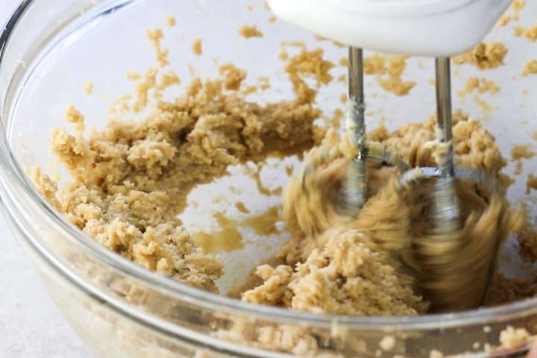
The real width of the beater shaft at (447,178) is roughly 0.8 cm.
